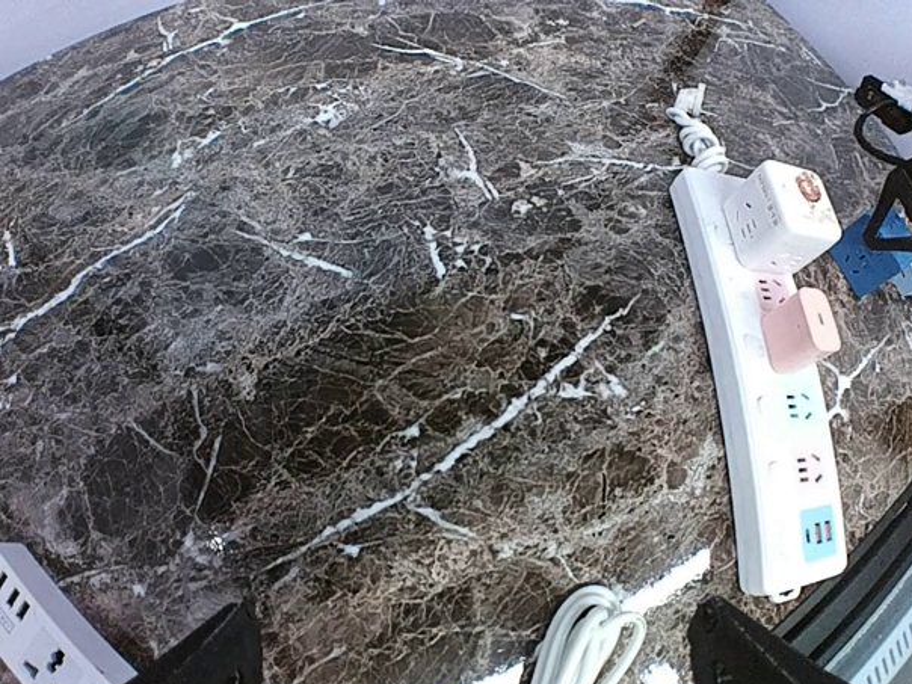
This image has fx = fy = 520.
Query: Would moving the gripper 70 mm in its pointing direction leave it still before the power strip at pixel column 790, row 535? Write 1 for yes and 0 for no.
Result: 1
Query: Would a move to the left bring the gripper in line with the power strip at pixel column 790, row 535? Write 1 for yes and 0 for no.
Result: 0
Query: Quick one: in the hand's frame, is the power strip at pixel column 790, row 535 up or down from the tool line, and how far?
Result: down 113 mm
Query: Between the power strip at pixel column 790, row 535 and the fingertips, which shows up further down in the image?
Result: the fingertips
